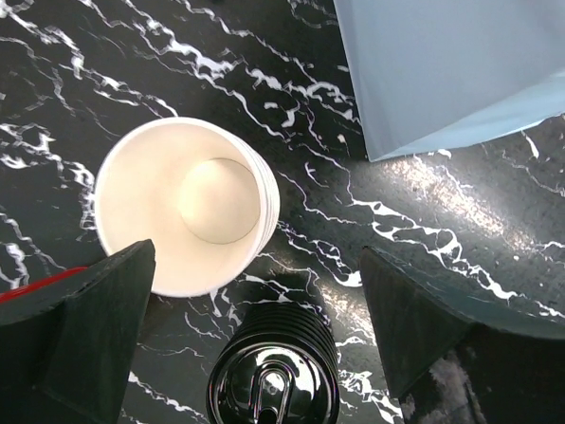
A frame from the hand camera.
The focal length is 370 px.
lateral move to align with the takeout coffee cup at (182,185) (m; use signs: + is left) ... 0.06
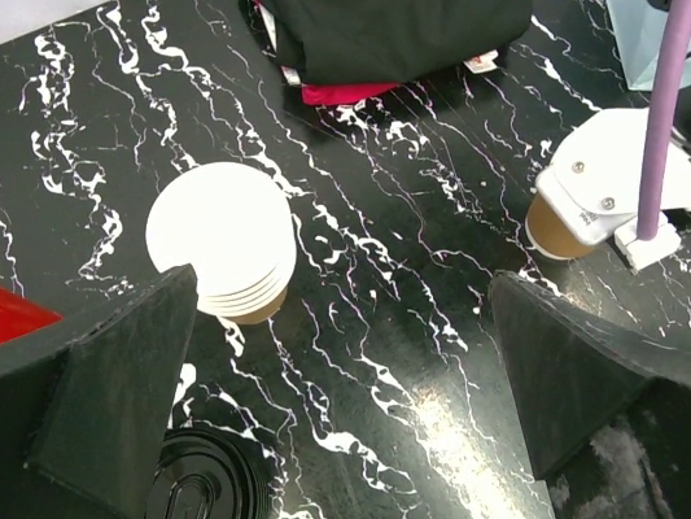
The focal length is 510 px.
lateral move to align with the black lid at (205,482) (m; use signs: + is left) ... 0.09
